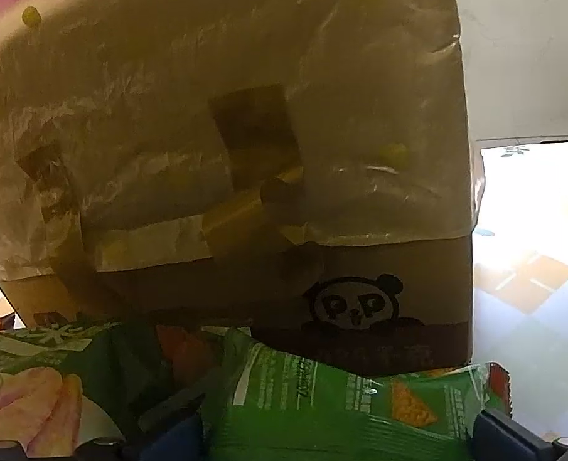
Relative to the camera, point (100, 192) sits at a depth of 20 cm.
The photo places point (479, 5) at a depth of 133 cm.
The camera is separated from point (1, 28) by 17 cm.
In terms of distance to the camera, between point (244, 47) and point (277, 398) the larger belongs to point (244, 47).
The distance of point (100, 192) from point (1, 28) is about 9 cm.
